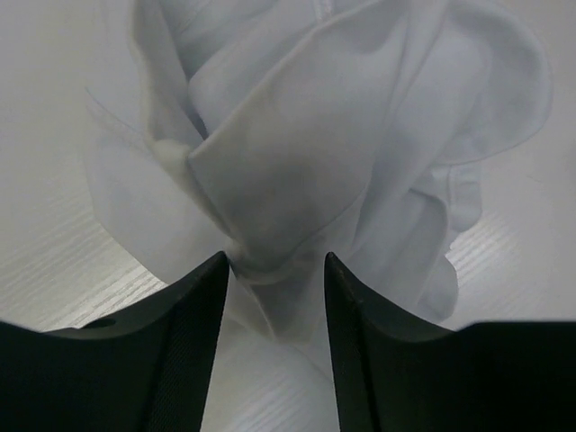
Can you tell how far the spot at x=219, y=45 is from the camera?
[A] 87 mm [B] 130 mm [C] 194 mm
[C] 194 mm
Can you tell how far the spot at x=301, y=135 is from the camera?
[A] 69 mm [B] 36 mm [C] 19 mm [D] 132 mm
[D] 132 mm
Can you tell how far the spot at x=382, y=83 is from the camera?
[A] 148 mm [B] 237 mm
[A] 148 mm
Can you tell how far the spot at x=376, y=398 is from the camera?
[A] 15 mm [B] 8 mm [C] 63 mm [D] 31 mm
[C] 63 mm
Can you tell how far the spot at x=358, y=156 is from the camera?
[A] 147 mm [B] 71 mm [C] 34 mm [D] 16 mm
[A] 147 mm
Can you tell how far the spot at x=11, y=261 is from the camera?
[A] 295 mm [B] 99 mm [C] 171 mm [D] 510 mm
[C] 171 mm
